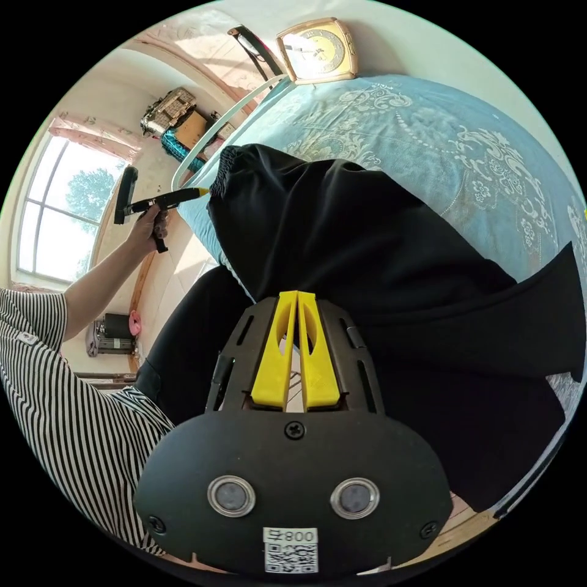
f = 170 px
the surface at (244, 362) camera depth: 2.8 inches
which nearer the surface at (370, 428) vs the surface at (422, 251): the surface at (370, 428)
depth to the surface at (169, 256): 85.3 inches
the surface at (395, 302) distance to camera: 8.1 inches
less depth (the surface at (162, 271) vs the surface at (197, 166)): the surface at (197, 166)
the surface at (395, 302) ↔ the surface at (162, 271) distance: 117.9 inches
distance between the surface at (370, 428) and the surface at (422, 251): 9.2 inches
